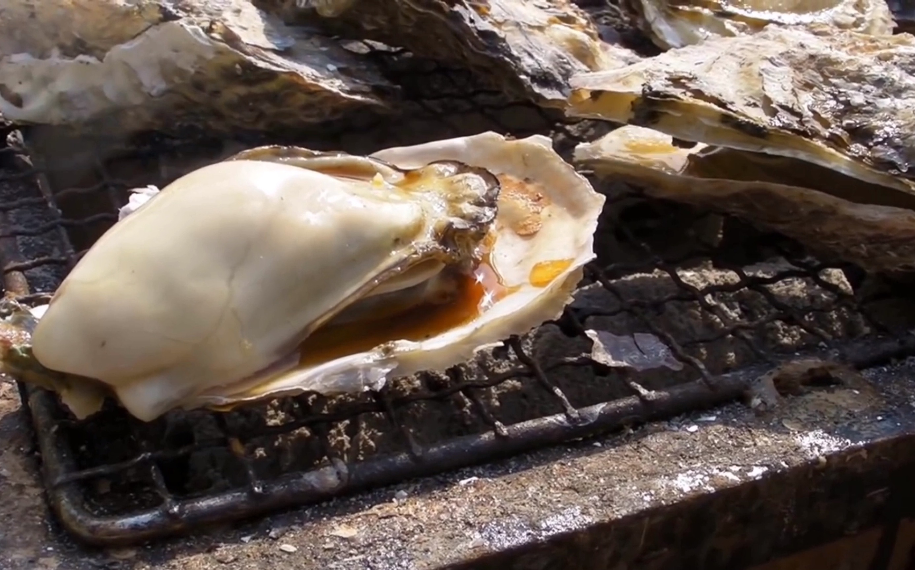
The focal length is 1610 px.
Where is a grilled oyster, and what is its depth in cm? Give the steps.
Pixel: (321, 274)
Opposite edges: (6, 361), (600, 206)
Apparent size = √((600 - 6)² + (361 - 206)²) = 614 px
True size ≈ 11.5 cm
Distance from the camera = focal length × true size / apparent size = 1610 × 11.5 / 614 = 30.2 cm
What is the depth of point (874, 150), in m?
0.328
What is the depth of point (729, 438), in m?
0.306
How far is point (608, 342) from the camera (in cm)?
33.7
